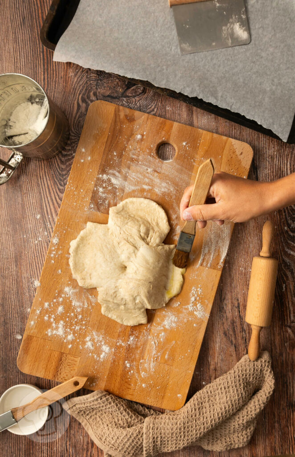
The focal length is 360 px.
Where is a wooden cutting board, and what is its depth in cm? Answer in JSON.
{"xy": [79, 309], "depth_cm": 52.3}
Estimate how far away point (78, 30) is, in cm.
52.4
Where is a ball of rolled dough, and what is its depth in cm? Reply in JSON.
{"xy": [128, 261], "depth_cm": 50.9}
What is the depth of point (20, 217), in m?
0.542
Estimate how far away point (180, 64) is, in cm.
53.1
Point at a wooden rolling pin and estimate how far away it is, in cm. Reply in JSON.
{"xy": [260, 290], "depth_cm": 49.2}
